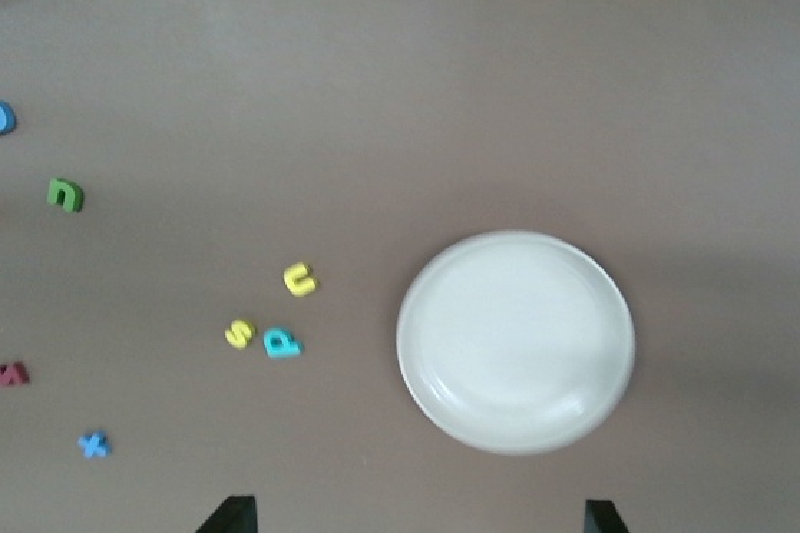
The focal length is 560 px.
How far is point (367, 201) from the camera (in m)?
0.465
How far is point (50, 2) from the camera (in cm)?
44.0
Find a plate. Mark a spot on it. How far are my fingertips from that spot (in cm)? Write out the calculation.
Where the fingertips would meet: pixel (425, 512), depth ≈ 16.4 cm
Plate: pixel (513, 335), depth ≈ 48.4 cm
Ahead = object depth - fingertip depth = 48.4 - 16.4 = 32.0 cm
Right of the fingertips ≈ 5.6 cm
Down from the fingertips ≈ -3.7 cm
Total distance = sqrt(ahead^2 + right^2 + down^2) = sqrt(32.0^2 + 5.6^2 + (-3.7)^2) = 32.7 cm
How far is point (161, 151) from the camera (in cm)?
46.7
